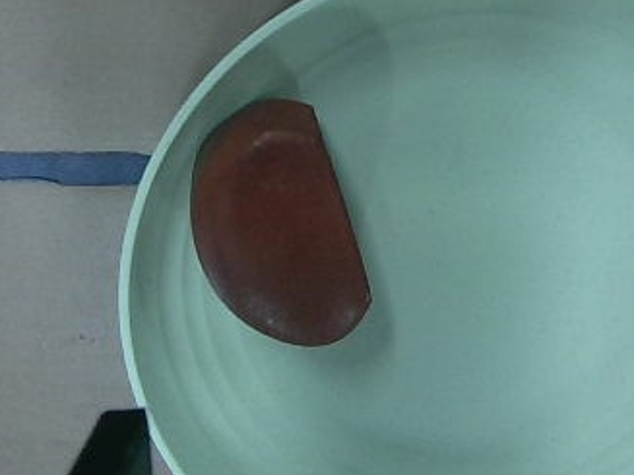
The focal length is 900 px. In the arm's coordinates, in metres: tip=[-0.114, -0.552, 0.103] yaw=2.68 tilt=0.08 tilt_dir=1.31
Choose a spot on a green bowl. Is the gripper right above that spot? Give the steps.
Green bowl: at (590, 192)
Going straight down, the gripper lands at: (387, 238)
Gap right in the image ≈ 0.059 m
Gap up in the image ≈ 0.012 m
Image right, in the arm's axes = (cos(yaw), sin(yaw)) = (cos(2.68), sin(2.68)) = (-0.895, 0.445)
Image up, in the arm's axes = (-sin(yaw), cos(yaw)) = (-0.445, -0.895)
Move = gap right × image right + gap up × image up = 0.059 × (-0.895, 0.445) + 0.012 × (-0.445, -0.895) = (-0.058, 0.016) m
New position = tip + move = (-0.114, -0.552) + (-0.058, 0.016) = (-0.172, -0.536) m
Distance to move = √((-0.058)² + 0.016²) = 0.060 m
Lined up (within 0.02 m)? 0.060 ≥ 0.02, so no
